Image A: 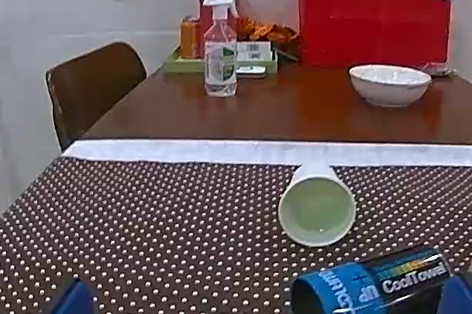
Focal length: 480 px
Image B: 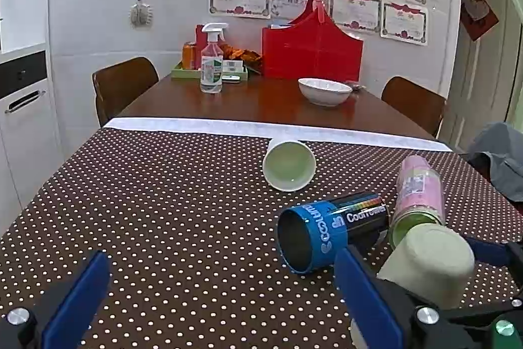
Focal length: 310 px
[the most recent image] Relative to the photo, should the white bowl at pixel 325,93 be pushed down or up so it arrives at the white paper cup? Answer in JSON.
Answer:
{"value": "down"}
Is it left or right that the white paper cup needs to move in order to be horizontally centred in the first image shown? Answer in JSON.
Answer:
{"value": "left"}
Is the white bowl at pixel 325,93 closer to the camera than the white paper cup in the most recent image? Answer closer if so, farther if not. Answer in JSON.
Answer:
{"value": "farther"}
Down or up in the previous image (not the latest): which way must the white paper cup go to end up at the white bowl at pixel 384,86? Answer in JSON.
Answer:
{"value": "up"}
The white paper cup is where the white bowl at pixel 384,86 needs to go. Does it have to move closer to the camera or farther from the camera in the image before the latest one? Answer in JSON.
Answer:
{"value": "closer"}
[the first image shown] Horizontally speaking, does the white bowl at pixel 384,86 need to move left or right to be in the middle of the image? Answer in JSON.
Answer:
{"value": "left"}
